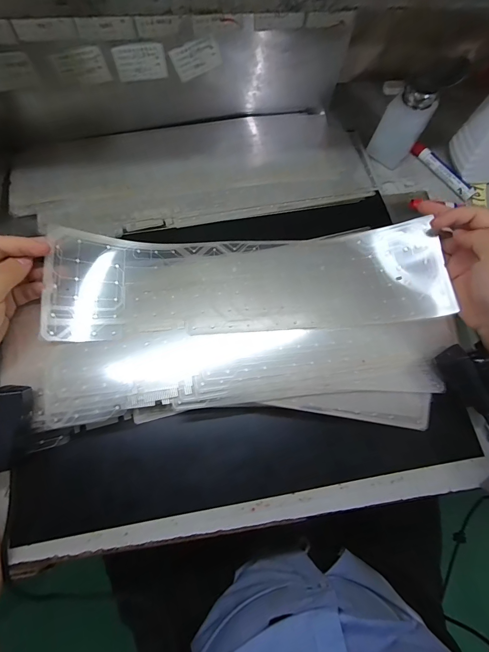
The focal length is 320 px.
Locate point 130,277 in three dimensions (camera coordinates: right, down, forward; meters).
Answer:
(-0.123, -0.052, 0.342)

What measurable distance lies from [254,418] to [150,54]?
443 mm

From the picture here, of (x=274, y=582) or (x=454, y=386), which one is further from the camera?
(x=274, y=582)

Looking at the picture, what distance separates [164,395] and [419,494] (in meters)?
0.279

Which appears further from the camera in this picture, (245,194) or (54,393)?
(245,194)

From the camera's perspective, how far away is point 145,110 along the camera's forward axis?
1.441 ft

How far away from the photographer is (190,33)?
1.203 feet

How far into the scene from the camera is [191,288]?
34.0 centimetres

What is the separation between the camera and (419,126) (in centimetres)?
44.0

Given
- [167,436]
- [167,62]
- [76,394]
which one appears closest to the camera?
[76,394]

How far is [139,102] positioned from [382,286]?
0.399m

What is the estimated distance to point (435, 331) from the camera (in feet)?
1.137

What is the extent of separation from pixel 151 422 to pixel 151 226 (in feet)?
0.793

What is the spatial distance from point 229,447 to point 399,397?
0.185 meters

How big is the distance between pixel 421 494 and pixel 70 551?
0.348m

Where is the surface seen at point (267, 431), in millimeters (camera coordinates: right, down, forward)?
(24, 110, 332)

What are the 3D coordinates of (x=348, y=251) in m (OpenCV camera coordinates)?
(0.120, -0.086, 0.367)

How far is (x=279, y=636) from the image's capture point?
0.319 m

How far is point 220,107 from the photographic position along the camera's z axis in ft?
1.532

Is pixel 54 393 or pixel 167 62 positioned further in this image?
pixel 167 62

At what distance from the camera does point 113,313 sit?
32.8cm

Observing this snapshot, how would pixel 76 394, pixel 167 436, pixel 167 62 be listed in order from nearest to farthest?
pixel 76 394
pixel 167 436
pixel 167 62

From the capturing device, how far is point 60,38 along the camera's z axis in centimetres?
35.1
